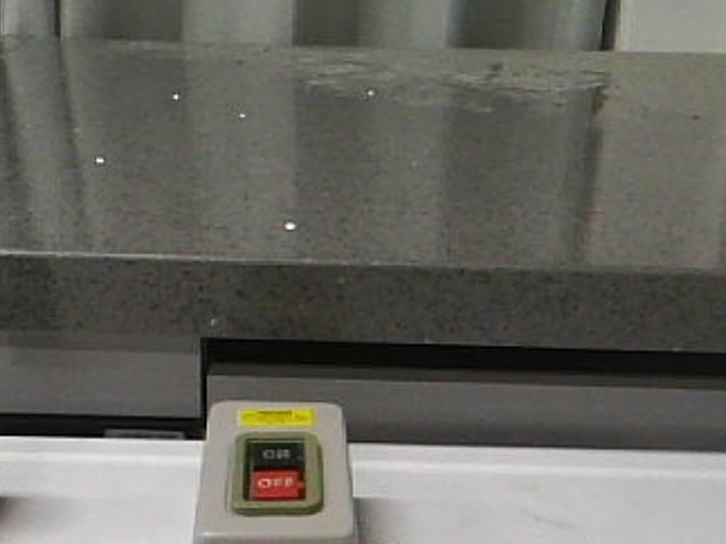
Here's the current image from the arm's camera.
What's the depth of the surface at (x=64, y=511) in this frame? 0.46 meters
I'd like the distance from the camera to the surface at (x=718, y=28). 1.11 meters
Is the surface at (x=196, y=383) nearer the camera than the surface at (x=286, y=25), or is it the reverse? the surface at (x=196, y=383)
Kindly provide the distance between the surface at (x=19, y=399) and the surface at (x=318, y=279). 0.16 meters
